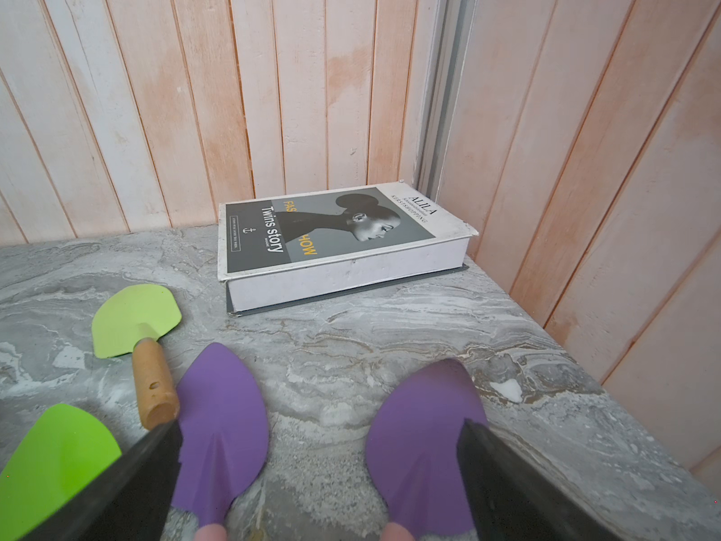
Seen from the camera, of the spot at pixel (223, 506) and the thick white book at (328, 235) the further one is the thick white book at (328, 235).
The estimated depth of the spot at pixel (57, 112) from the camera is 334 mm.
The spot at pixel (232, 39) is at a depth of 357 mm.
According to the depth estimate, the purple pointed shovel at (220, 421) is 200 mm from the camera.
